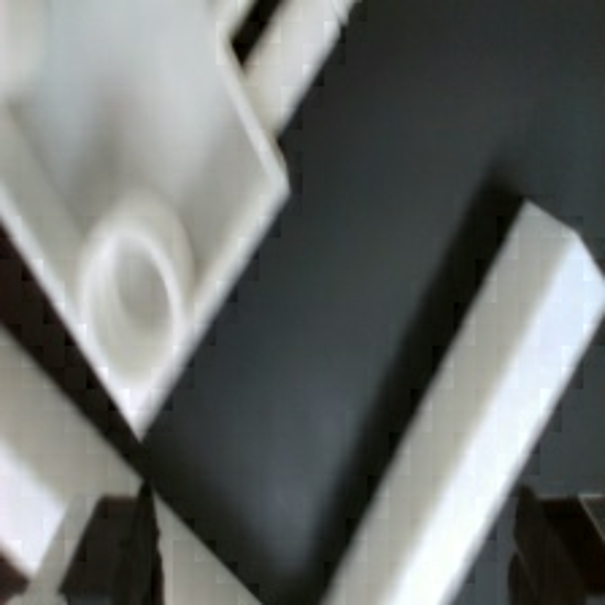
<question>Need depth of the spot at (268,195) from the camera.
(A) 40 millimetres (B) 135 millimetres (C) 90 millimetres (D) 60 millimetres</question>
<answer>(B) 135 millimetres</answer>
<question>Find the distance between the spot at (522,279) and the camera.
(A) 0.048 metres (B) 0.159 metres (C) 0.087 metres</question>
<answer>(B) 0.159 metres</answer>
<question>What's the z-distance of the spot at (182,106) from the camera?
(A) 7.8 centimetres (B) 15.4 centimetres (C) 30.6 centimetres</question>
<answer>(B) 15.4 centimetres</answer>
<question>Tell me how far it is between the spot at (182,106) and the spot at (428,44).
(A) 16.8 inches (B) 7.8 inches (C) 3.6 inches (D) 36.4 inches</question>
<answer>(C) 3.6 inches</answer>
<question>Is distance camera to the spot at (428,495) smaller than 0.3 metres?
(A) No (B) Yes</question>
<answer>(B) Yes</answer>
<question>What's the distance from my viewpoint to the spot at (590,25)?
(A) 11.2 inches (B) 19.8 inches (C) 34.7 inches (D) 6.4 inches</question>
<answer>(D) 6.4 inches</answer>
